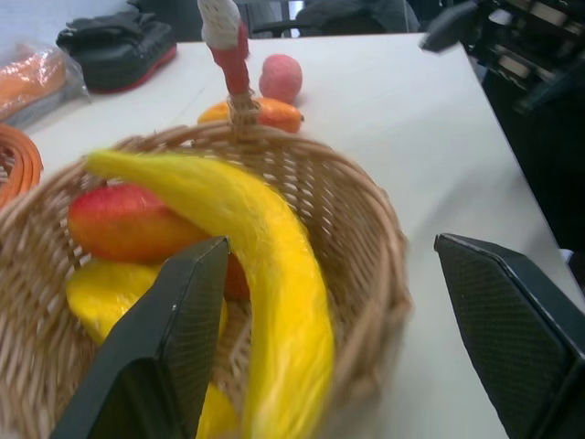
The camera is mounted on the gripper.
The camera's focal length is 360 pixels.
(1) Taking depth into account, what's the distance between pixel (x=488, y=342) and the mango @ (x=128, y=221)?
A) 3.4 inches
B) 12.9 inches
C) 1.7 inches
D) 6.6 inches
Solution: D)
(2) Report the depth value at the mango @ (x=128, y=221).
A) 4.8 inches
B) 7.2 inches
C) 3.1 inches
D) 2.1 inches
Solution: B)
(3) Quick one: depth of pixel (x=488, y=342)?
A) 2.0 inches
B) 3.0 inches
Solution: B)
(4) How much farther off is pixel (x=56, y=292) than pixel (x=289, y=368)?
A) 11.6 inches
B) 3.8 inches
C) 8.0 inches
D) 5.5 inches
Solution: B)
(5) What's the camera's distance to pixel (x=345, y=295)?
A) 8.8 inches
B) 13.4 inches
C) 5.8 inches
Solution: A)
(6) how far past pixel (x=483, y=260) is pixel (x=310, y=144), depth-wise
A) 5.3 inches
B) 8.8 inches
Solution: A)
(7) Depth to pixel (x=67, y=49), please.
A) 57.7 inches
B) 22.8 inches
C) 36.3 inches
Solution: B)
